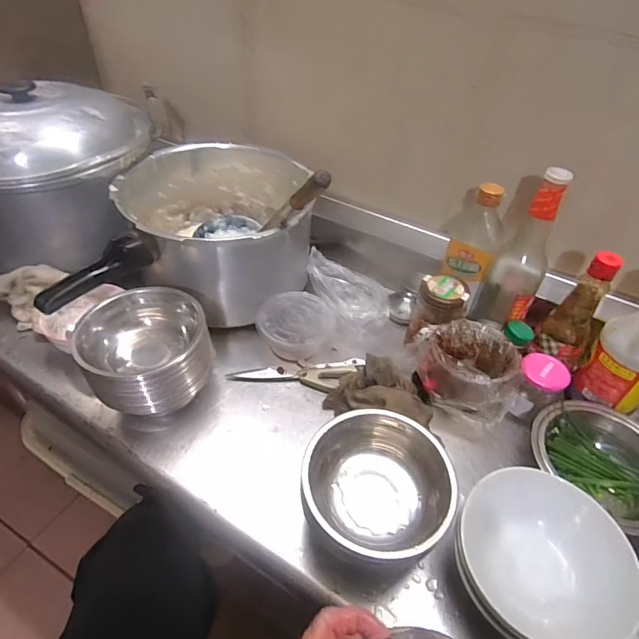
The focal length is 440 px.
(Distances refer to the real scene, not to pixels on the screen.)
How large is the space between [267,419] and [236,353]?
0.422 feet

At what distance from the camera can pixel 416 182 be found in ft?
2.279

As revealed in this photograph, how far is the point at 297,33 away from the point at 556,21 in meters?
0.347

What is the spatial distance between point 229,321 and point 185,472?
0.234m

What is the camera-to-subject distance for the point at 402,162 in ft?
2.268

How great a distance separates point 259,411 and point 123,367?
18.2cm

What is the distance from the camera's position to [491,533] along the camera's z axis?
0.452 meters

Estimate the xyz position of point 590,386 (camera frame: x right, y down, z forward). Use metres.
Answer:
(0.365, 0.091, 0.586)

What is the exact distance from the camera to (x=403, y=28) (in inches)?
23.82

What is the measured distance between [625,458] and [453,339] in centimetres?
25.4

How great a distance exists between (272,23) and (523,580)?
2.567 ft

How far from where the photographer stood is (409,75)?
630 mm

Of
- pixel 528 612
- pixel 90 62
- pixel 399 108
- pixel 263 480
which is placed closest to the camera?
pixel 528 612

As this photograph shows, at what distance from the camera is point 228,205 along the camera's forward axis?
2.738 feet

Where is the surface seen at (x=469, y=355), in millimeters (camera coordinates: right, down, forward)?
(208, 50, 606)

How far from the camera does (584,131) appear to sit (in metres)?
0.561

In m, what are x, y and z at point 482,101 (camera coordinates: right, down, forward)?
(0.221, -0.296, 0.592)

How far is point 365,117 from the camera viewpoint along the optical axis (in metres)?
0.684

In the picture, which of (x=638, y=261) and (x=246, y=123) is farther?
(x=246, y=123)

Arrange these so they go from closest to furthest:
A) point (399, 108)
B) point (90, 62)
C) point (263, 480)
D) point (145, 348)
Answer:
1. point (263, 480)
2. point (145, 348)
3. point (399, 108)
4. point (90, 62)

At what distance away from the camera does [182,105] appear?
2.802 ft

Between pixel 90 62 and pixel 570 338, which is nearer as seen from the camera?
pixel 570 338

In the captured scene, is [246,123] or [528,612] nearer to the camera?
[528,612]
